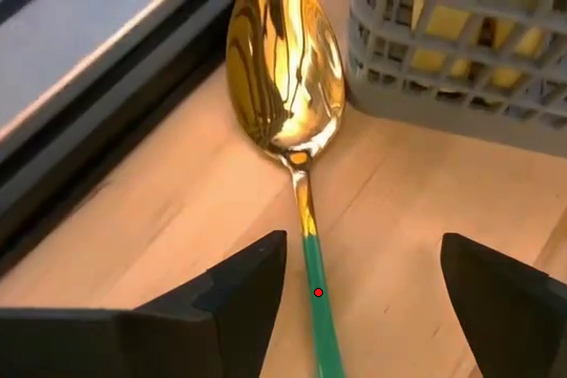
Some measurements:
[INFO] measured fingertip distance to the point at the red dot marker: 19 mm
